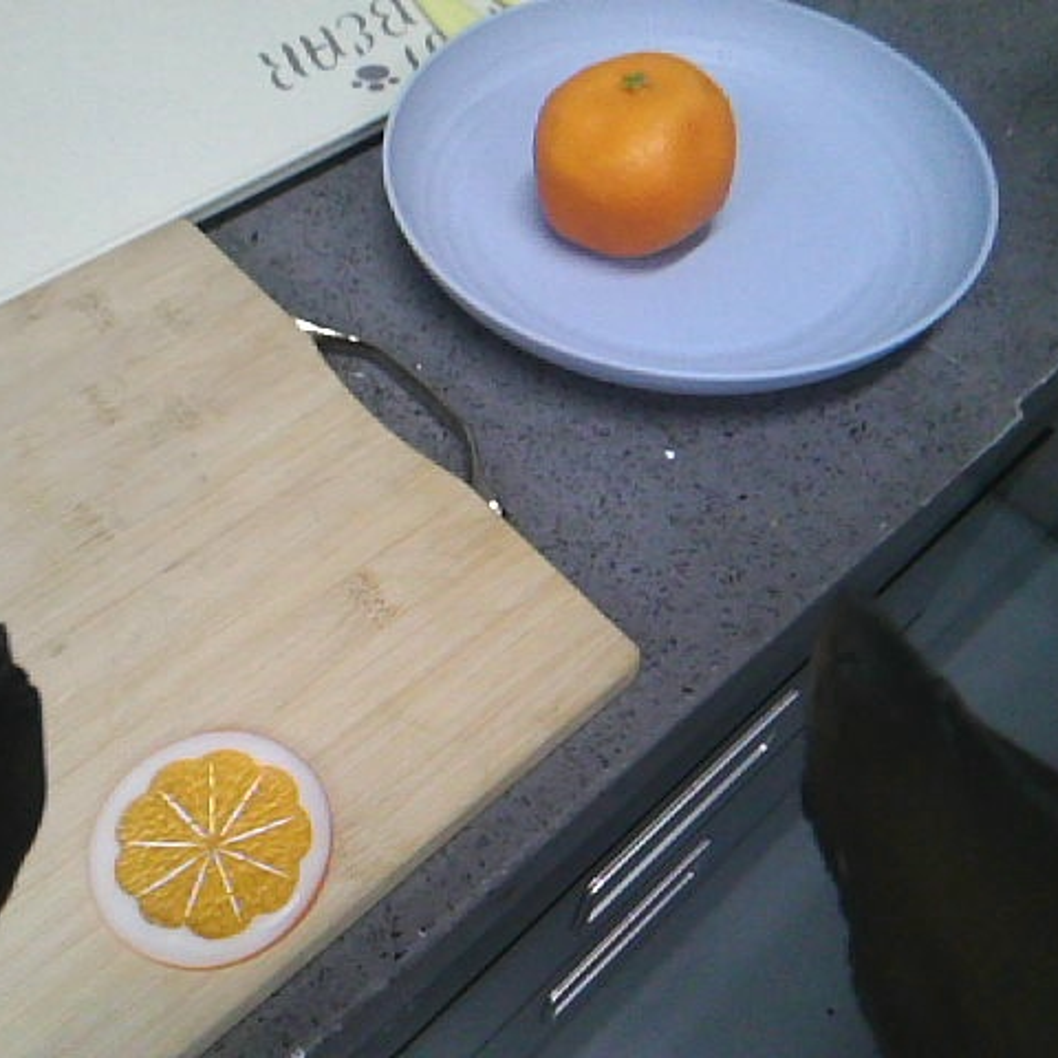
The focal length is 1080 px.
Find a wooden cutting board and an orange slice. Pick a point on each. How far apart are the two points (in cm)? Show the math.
Wooden cutting board: at (124, 468), depth ~ 33.8 cm
Orange slice: at (212, 838), depth ~ 26.6 cm
Offset in the image plane ~ 10.1 cm
Depth offset = 33.8 - 26.6 = 7.2 cm
Straight-line distance = sqrt(offset in the image plane**2 + depth offset**2) = sqrt(10.1**2 + 7.2**2) = 12.4 cm
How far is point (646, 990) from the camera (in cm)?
101.4
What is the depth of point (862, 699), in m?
0.092
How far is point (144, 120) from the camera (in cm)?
46.4
